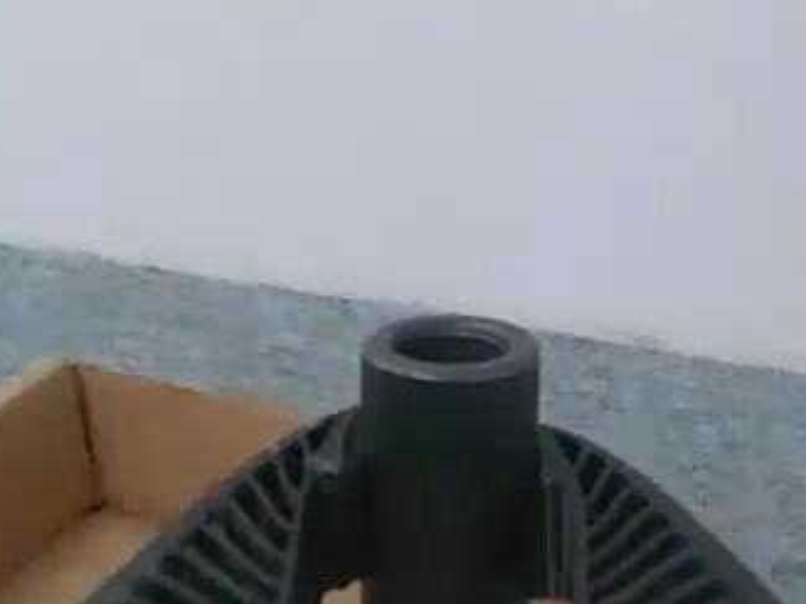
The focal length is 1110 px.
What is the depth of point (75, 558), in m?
0.279
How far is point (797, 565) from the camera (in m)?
0.307
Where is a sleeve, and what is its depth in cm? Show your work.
Pixel: (449, 541)
Opposite edges: (361, 502), (543, 502)
Span in pixels = 543 - 361 = 182 px
Actual span ≈ 2.0 cm
Distance from the camera = focal length × actual span / span in pixels = 1110 × 2.0 / 182 = 12.2 cm
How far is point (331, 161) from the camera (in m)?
0.391
